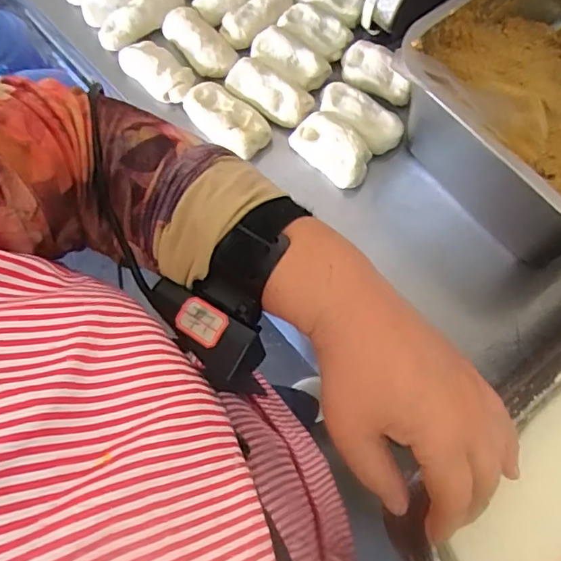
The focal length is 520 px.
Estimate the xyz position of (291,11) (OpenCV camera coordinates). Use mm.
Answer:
(16, -337, 627)

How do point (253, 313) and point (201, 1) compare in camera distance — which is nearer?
point (253, 313)

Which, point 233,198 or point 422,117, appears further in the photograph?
point 422,117

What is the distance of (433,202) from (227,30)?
1.103 ft

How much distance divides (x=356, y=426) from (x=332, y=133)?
0.40 metres

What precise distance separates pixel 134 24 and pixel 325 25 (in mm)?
240

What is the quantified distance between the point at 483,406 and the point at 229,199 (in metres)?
0.17

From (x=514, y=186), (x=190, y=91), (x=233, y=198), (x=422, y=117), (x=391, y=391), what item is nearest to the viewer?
(x=391, y=391)

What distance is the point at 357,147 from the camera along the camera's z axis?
552mm

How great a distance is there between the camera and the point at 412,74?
16.91 inches

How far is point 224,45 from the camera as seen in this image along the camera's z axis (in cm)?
63.1

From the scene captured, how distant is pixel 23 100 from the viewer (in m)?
0.28

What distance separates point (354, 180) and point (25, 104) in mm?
357

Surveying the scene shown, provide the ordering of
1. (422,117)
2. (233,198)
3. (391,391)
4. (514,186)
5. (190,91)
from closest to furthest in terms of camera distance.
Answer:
(391,391)
(233,198)
(514,186)
(422,117)
(190,91)

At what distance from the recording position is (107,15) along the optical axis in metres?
0.64

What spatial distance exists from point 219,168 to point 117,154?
0.185 feet

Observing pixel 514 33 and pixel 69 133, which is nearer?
pixel 69 133

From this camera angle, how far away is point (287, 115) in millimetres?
593

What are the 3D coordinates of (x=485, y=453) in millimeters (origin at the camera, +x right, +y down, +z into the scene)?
(104, 87, 260)

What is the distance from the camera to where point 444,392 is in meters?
0.26

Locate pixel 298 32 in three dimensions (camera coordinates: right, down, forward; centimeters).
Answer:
(2.4, -30.7, 62.0)

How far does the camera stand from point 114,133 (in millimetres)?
293

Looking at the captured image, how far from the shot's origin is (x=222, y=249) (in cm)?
27.9
